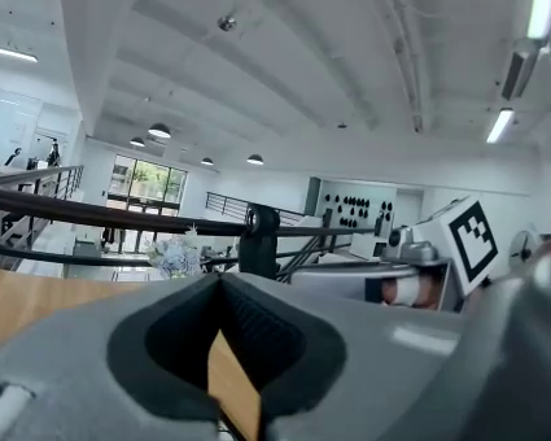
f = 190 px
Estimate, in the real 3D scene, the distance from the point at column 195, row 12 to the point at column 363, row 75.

approx. 3.20m

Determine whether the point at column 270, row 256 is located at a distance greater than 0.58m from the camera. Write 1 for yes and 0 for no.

1

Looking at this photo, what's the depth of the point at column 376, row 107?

approx. 4.19m

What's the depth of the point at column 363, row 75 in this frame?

approx. 3.11m

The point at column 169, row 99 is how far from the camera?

approx. 4.16m

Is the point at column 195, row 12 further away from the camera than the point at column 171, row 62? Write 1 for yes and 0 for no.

0

